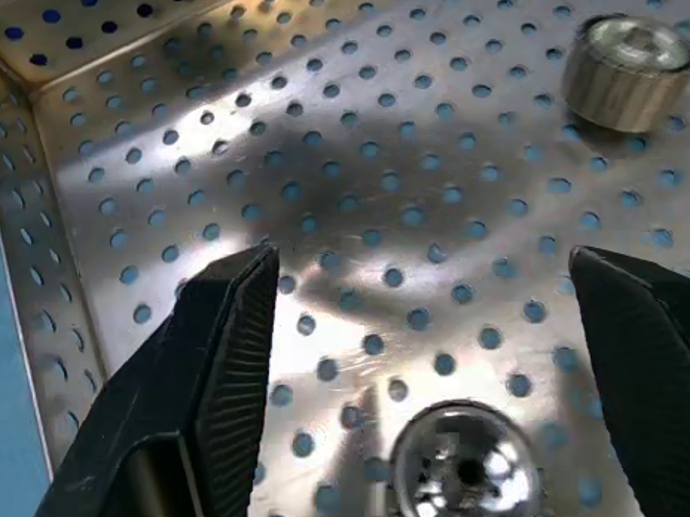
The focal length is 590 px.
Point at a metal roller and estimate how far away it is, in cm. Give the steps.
Position in the image: (629, 66)
Endpoints: (571, 54), (681, 91)
Size in the image = sqrt((681 - 571)**2 + (91 - 54)**2) = 116 px
Physical size ~ 3.2 cm
Depth = focal length * physical size / size in the image = 590 * 3.2 / 116 = 16.3 cm
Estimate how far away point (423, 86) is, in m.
0.204
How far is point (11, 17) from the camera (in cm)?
20.2
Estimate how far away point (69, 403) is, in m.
0.143
